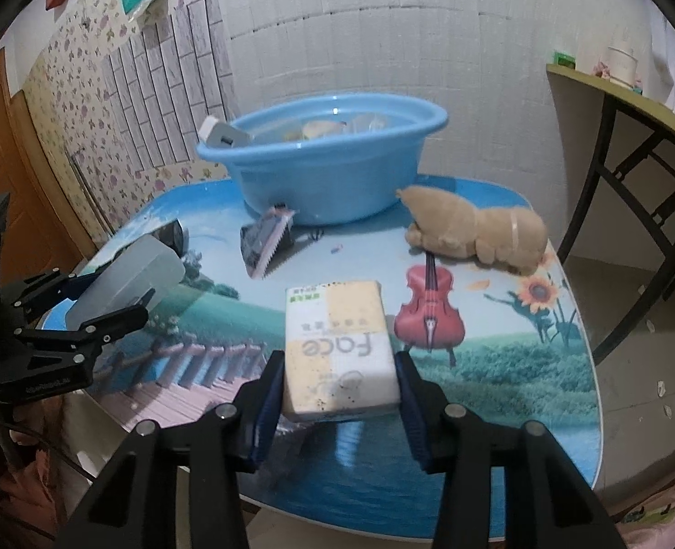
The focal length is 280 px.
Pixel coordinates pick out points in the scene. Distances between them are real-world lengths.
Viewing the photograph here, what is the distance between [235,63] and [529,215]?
33.70 inches

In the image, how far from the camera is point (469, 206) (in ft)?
0.599

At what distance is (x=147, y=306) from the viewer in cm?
16.6

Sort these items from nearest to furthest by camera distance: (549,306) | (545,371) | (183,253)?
(545,371), (549,306), (183,253)

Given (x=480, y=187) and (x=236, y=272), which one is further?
(x=480, y=187)

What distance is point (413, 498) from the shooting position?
96mm

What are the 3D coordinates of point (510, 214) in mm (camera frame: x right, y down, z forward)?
(123, -44, 169)

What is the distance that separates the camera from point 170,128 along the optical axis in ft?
2.622

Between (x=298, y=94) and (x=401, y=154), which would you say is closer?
(x=401, y=154)

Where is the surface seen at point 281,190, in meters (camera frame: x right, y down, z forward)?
(-0.044, -0.066, 0.213)

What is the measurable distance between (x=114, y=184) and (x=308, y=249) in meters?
1.439

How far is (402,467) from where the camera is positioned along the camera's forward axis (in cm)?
10.9

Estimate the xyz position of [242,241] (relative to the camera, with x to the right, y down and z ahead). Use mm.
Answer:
(-80, -28, 227)

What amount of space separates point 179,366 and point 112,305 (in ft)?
0.207

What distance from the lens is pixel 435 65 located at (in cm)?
53.3

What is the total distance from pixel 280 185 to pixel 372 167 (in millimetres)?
73

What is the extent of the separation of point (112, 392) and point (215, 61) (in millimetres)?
894

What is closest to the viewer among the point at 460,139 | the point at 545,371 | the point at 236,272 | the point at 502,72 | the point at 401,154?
the point at 545,371

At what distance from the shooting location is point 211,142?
0.207 meters

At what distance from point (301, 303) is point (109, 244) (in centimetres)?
40.0

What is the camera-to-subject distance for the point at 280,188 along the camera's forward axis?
21.2 cm

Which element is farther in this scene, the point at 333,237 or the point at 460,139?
the point at 460,139

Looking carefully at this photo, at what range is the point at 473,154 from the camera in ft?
2.238
